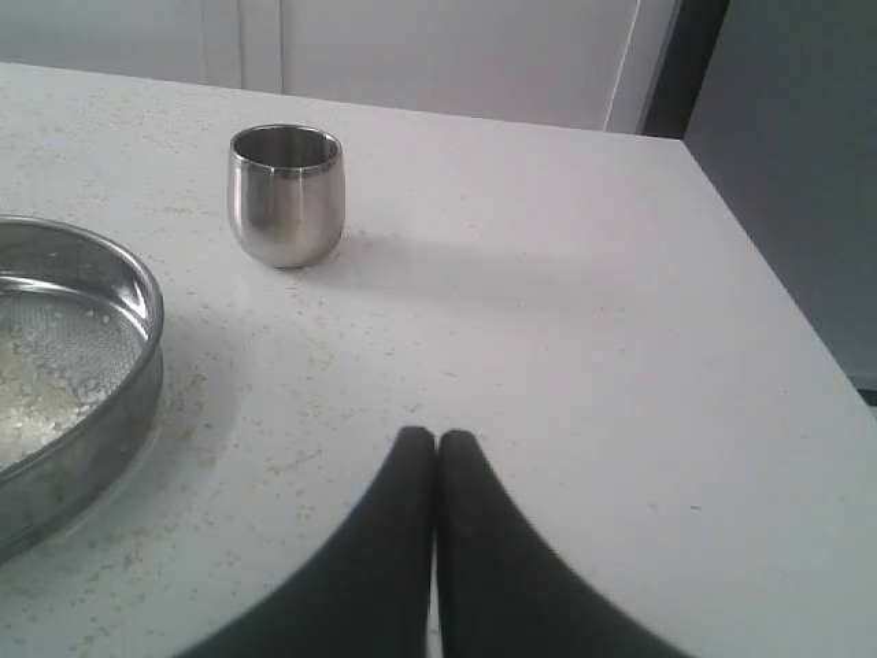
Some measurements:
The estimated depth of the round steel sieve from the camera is 13.6 inches.
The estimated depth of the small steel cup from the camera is 16.1 inches.
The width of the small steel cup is 2.8 inches.
